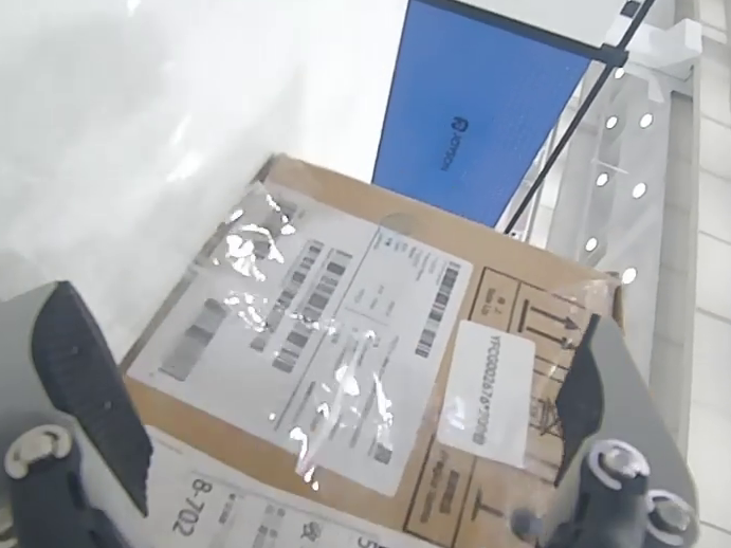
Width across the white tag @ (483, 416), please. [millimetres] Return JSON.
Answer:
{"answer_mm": 30}
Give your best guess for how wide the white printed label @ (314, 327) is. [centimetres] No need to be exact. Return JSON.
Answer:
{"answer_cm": 10}
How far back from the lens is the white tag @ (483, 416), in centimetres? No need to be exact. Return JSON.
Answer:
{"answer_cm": 17}
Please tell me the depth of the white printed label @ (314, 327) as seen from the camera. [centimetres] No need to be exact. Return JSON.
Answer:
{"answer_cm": 19}
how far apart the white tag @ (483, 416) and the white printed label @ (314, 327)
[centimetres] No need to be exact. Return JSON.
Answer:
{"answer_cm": 7}
